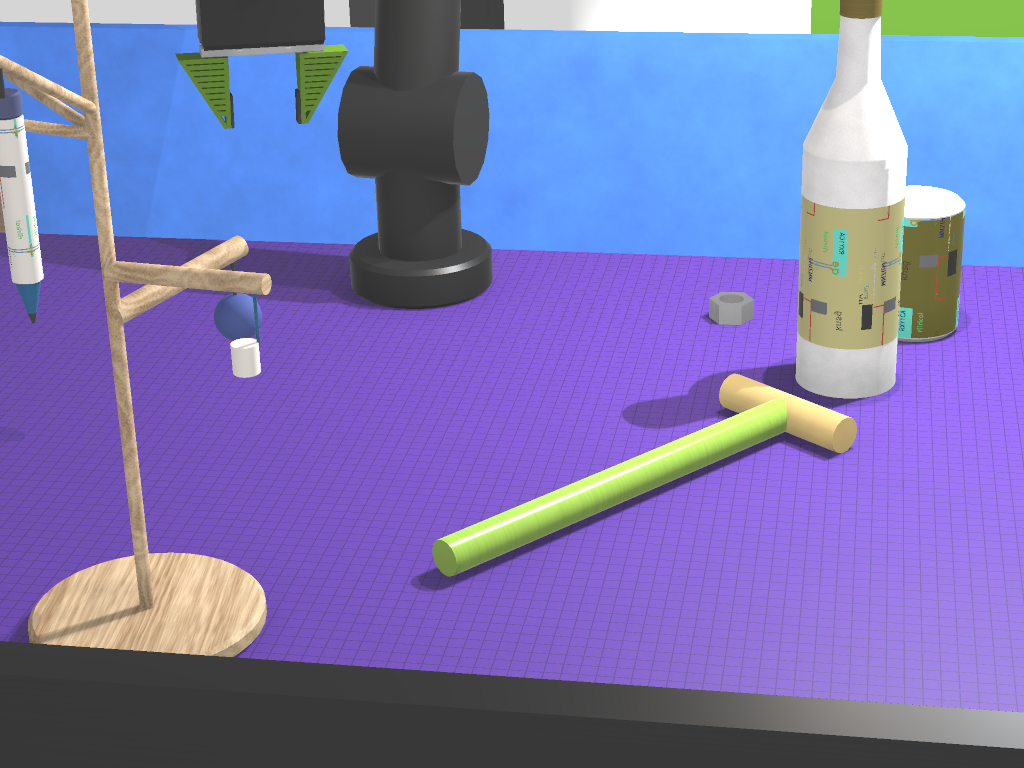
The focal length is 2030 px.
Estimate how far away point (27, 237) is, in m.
0.983
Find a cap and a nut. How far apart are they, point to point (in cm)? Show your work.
Cap: pixel (245, 357), depth ≈ 112.5 cm
Nut: pixel (731, 308), depth ≈ 166.3 cm
Gap across the image ≈ 33.2 cm
Depth gap = 166.3 − 112.5 = 53.8 cm
Straight-line distance = √(gap across the image² + depth gap²) = √(33.2² + 53.8²) = 63.2 cm
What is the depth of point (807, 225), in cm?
149.7
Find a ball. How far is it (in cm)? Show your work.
Pixel: (236, 316)
Opposite edges: (214, 318), (253, 315)
Span in pixels = √((253 − 214)² + (318 − 315)²) = 39 px
Physical span ≈ 2.4 cm
Distance from the camera = focal length × physical span ÷ span in pixels = 2030 × 2.4 ÷ 39 = 124.9 cm
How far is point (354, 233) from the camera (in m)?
2.097
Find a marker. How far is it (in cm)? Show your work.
Pixel: (19, 203)
Opposite edges: (4, 98), (33, 322)
Span in pixels = √((33 − 4)² + (322 − 98)²) = 226 px
Physical span ≈ 11.5 cm
Distance from the camera = focal length × physical span ÷ span in pixels = 2030 × 11.5 ÷ 226 = 103.3 cm
